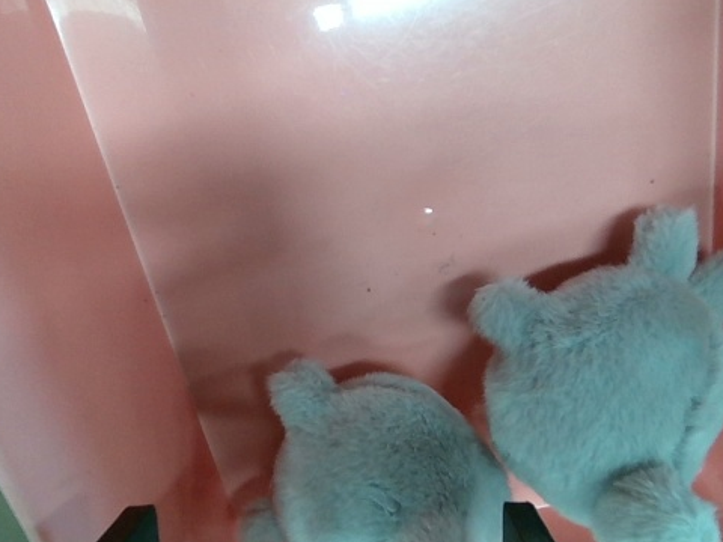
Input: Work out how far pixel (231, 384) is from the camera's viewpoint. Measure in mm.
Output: 243 mm
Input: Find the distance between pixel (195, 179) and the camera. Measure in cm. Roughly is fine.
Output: 21 cm
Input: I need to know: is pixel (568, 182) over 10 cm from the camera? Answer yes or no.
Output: yes
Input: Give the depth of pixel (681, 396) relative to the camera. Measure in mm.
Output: 173 mm
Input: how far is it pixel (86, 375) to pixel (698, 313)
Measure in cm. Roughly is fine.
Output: 19 cm
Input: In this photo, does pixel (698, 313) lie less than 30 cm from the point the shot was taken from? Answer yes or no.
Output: yes
